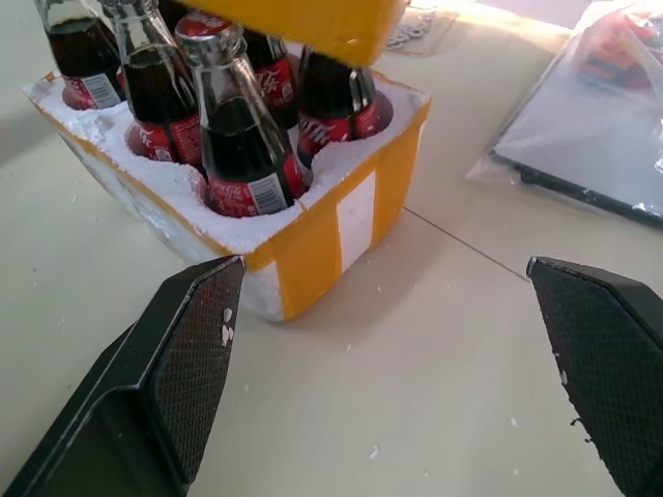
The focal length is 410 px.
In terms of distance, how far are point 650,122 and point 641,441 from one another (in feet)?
1.501

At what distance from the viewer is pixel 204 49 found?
0.170m

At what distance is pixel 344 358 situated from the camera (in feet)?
0.897

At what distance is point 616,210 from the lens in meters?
0.339

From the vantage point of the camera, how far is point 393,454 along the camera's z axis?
236mm

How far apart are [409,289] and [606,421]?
0.763ft

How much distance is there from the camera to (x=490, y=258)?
1.049ft

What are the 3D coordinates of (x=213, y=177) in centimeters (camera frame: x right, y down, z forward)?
(-5.9, -3.6, 21.3)

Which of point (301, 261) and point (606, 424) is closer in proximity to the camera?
point (606, 424)

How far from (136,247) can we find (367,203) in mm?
202

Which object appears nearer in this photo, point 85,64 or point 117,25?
point 117,25

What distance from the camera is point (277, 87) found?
0.953ft

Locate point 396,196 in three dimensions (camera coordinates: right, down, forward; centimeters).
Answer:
(5.2, -3.7, 30.3)

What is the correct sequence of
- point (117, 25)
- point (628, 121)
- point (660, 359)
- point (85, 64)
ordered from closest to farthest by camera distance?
point (660, 359)
point (117, 25)
point (85, 64)
point (628, 121)

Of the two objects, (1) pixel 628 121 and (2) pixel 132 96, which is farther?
(1) pixel 628 121

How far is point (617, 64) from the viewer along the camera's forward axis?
426 millimetres

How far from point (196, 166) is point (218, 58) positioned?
10.3cm

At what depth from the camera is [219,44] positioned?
169 mm

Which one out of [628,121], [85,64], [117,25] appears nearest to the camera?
[117,25]

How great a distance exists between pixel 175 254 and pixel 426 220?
0.675 ft

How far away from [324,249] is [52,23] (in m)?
0.229

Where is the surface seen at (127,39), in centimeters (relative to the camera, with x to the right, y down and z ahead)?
(-10.7, -11.1, 21.8)

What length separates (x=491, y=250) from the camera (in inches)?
12.75
